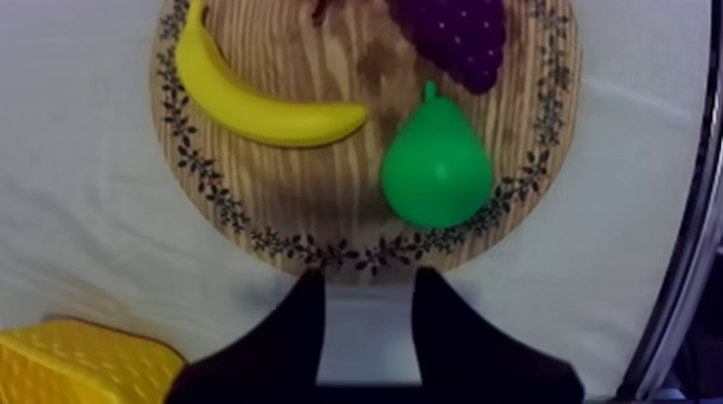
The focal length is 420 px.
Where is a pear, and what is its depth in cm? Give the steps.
Pixel: (436, 166)
Endpoints: (409, 222), (469, 122)
Span in pixels = √((469 - 409)² + (222 - 122)²) = 117 px
Actual span ≈ 7.5 cm
Distance = focal length × actual span / span in pixels = 420 × 7.5 / 117 = 26.9 cm
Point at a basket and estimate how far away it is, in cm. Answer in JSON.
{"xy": [75, 360], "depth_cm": 27.0}
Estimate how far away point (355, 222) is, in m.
0.314
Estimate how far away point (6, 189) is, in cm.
35.0
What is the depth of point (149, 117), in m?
0.316
